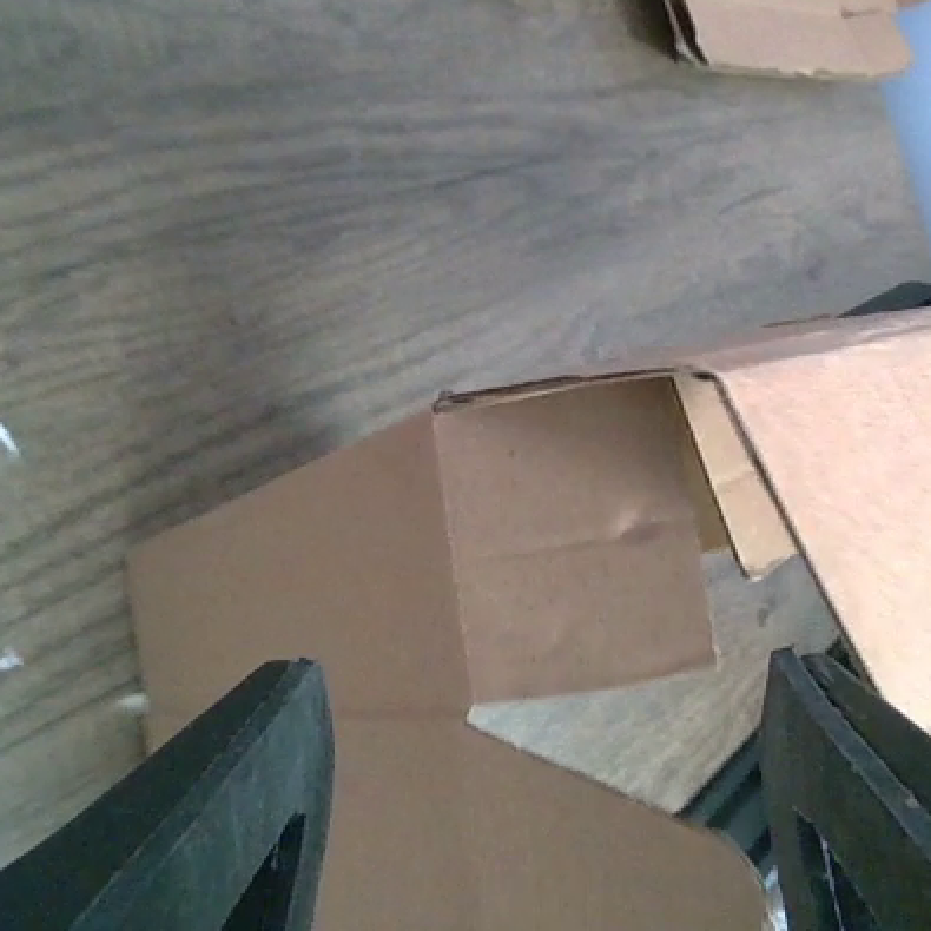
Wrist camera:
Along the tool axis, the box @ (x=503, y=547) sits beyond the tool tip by 0.048 metres.
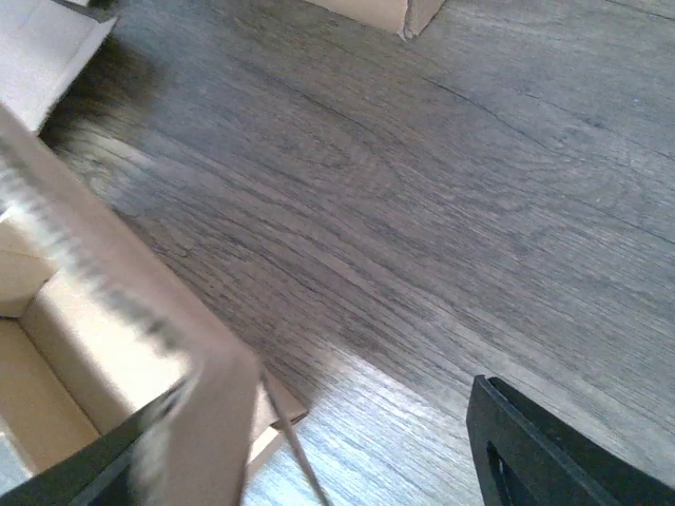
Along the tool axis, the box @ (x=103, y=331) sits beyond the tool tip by 0.128 metres.
